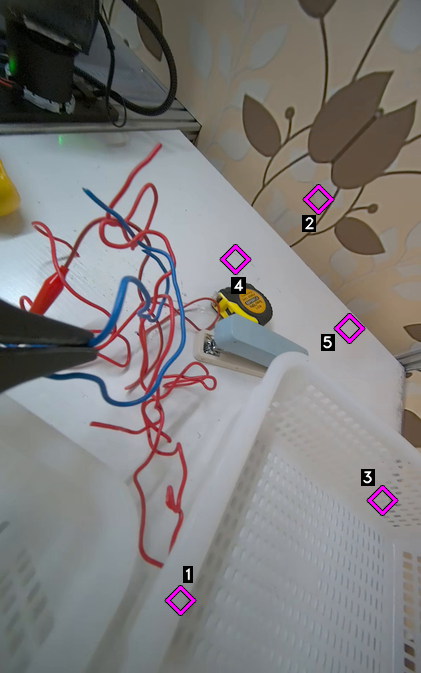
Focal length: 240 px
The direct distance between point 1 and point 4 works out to 16 in.
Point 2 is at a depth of 20 in.
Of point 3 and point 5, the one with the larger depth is point 5.
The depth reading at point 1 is 4 in.
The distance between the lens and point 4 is 16 in.
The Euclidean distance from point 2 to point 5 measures 11 in.
